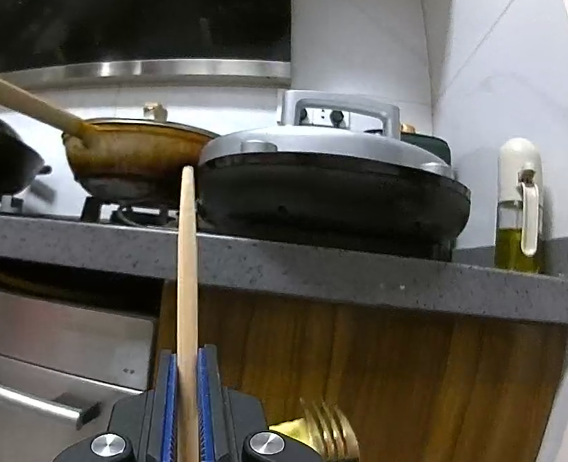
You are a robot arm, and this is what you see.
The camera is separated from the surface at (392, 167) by 34 centimeters.
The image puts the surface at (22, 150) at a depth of 76 centimeters.
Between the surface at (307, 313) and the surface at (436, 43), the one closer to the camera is the surface at (307, 313).
